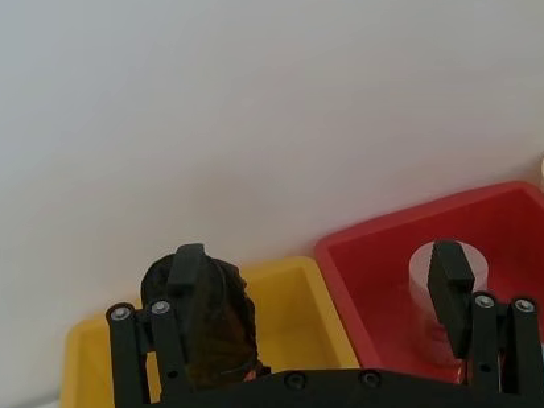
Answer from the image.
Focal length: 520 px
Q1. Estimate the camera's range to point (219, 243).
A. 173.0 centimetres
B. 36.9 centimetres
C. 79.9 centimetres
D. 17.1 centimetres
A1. B.

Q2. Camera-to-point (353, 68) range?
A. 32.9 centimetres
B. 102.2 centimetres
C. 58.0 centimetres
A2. A.

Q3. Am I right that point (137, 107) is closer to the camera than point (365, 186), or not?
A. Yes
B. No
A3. A.

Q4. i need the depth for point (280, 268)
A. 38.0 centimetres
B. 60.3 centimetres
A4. A.

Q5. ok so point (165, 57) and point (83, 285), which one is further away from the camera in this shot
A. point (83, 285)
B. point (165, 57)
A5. A.

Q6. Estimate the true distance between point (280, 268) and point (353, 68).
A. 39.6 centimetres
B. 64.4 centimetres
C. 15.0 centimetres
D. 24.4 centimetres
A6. C.

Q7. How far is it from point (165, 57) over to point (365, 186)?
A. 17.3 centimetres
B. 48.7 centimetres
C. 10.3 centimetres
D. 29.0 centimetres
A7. A.

